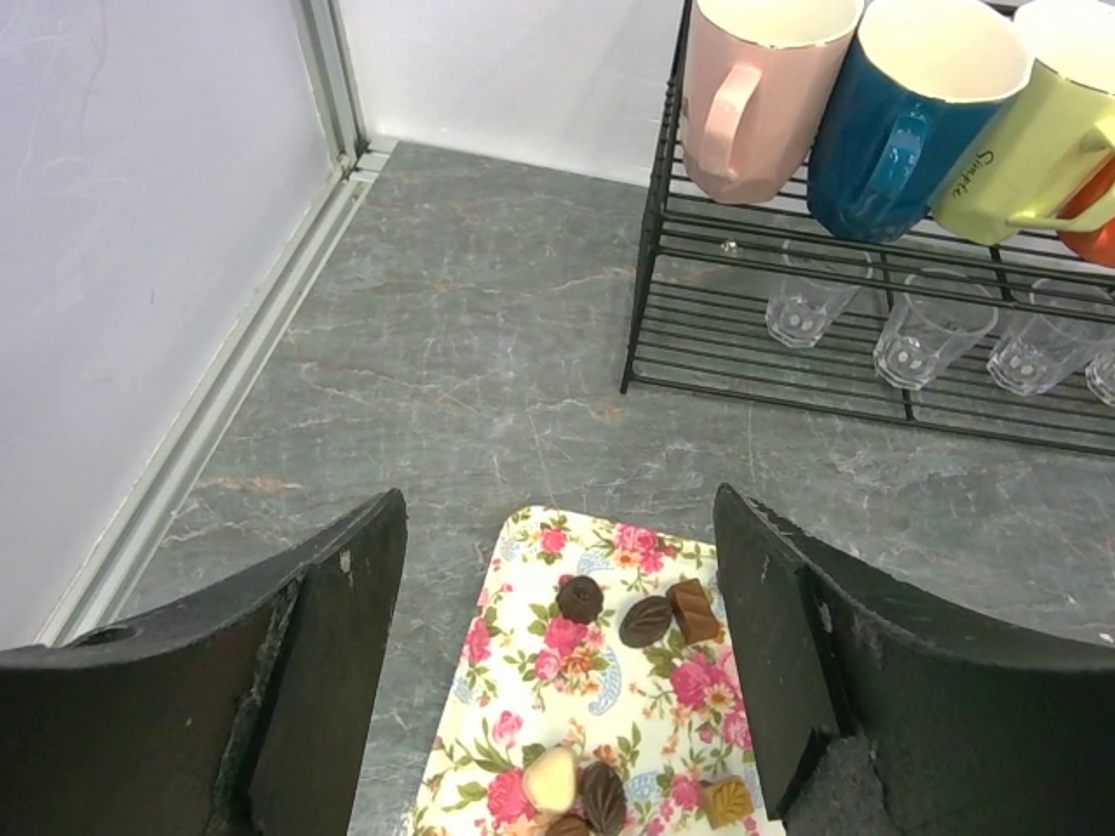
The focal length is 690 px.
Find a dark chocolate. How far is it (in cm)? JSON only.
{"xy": [579, 596], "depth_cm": 41.0}
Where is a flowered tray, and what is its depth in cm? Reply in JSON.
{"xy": [544, 680], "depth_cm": 39.3}
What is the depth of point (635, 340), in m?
0.47
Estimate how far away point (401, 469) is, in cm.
46.7
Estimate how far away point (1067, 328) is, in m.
0.47
